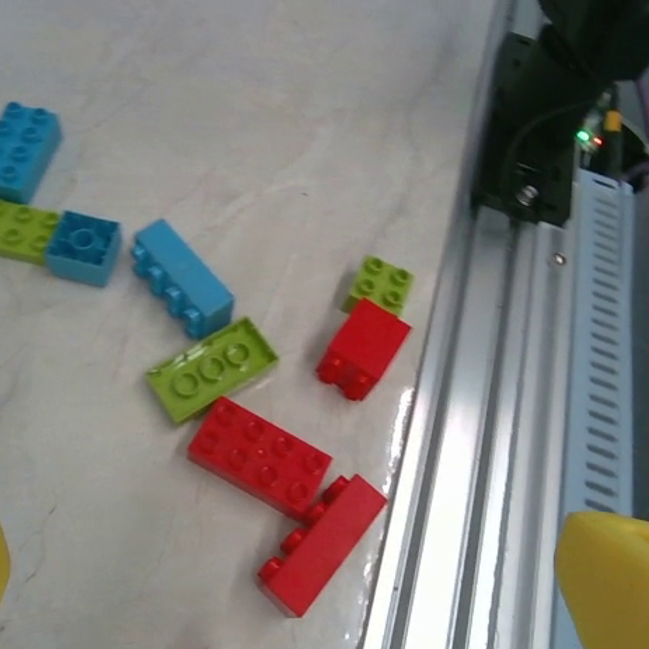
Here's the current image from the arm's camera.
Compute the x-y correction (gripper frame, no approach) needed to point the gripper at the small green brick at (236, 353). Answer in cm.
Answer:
Aligning the claw with the small green brick at (236, 353) in gripper coordinates takes 2.2 centimetres left and 6.7 centimetres down.
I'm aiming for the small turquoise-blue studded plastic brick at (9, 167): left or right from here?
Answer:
Left for the small turquoise-blue studded plastic brick at (9, 167).
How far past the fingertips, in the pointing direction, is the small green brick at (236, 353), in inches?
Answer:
Roughly 7.6 inches ahead of the tips.
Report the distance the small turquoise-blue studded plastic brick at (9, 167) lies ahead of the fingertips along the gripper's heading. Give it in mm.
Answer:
Roughly 255 millimetres ahead of the tips.
